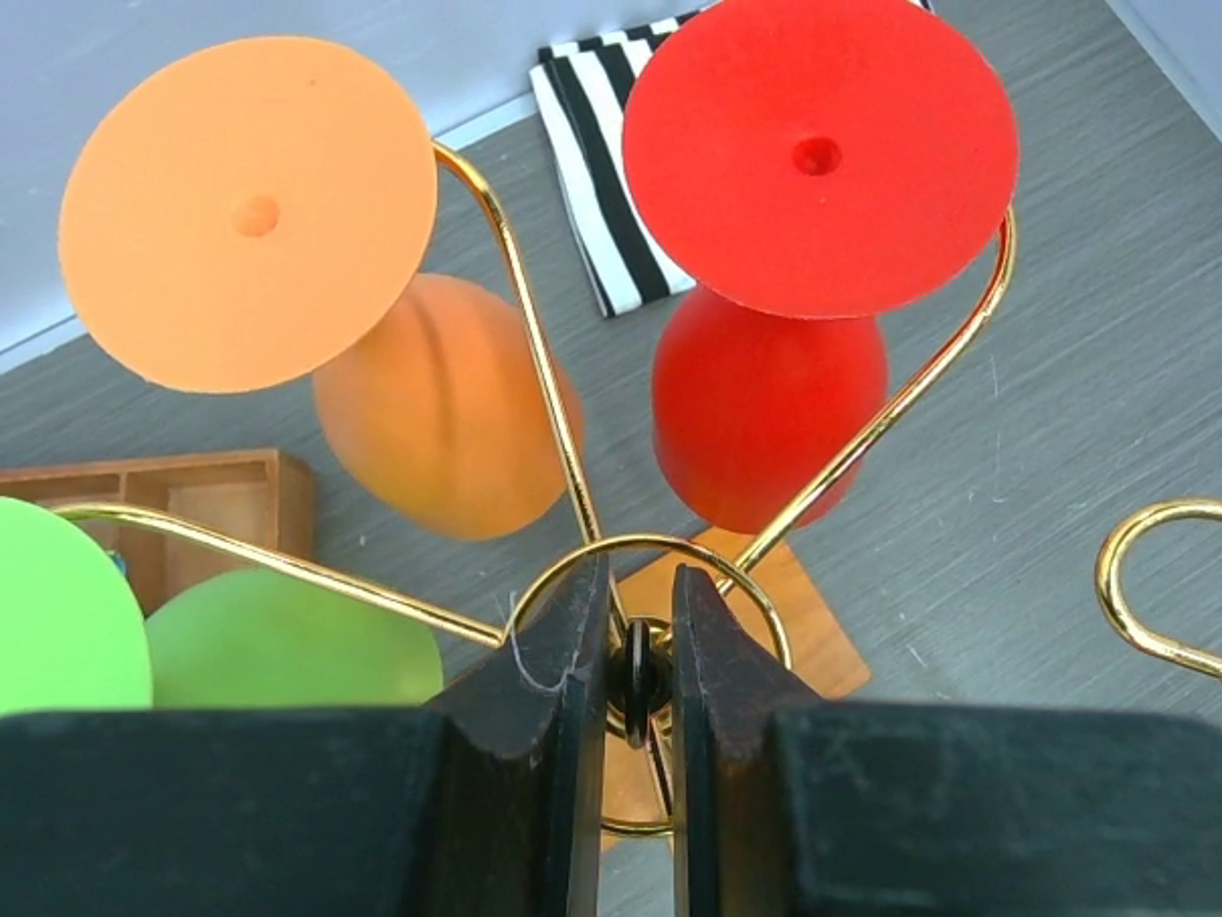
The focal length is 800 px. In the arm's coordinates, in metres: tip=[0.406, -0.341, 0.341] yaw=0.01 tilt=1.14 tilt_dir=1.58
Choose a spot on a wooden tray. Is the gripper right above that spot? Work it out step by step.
Wooden tray: at (253, 496)
Spot straight below the gripper: (639, 658)
Error right in the image: about -0.234 m
Error up in the image: about 0.093 m
Image right, in the arm's axes = (cos(yaw), sin(yaw)) = (cos(0.01), sin(0.01)) = (1.000, 0.010)
Image up, in the arm's axes = (-sin(yaw), cos(yaw)) = (-0.010, 1.000)
Move = error right * image right + error up * image up = -0.234 * (1.000, 0.010) + 0.093 * (-0.010, 1.000) = (-0.235, 0.091) m
Target = tip + move = (0.406, -0.341) + (-0.235, 0.091) = (0.171, -0.250) m
Length of the move = sqrt((-0.235)^2 + 0.091^2) = 0.252 m
Lined up (within 0.02 m)? 0.252 >= 0.02, so no
